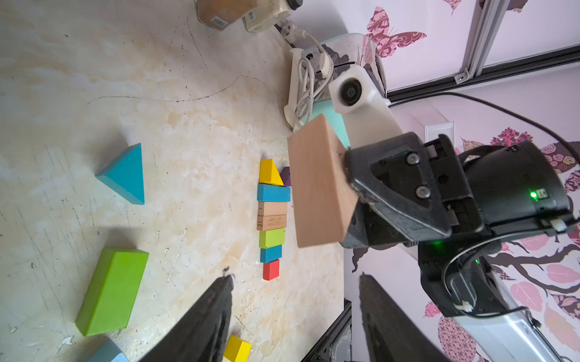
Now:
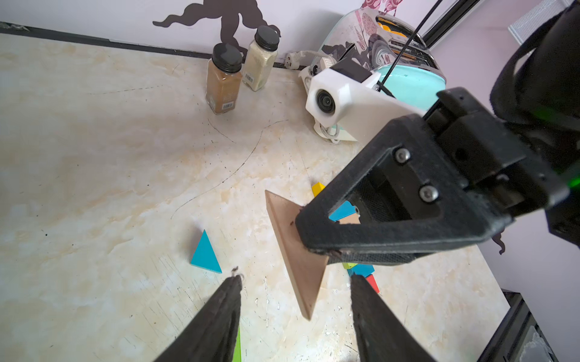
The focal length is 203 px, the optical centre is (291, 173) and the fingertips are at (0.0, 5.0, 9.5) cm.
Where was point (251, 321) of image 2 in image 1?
[151, 270]
